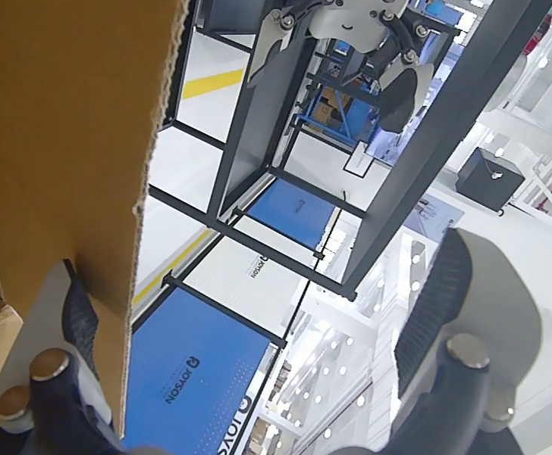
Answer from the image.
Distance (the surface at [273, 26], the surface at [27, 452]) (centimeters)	26.7
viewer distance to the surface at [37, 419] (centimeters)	7.3
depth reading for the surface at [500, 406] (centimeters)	7.5
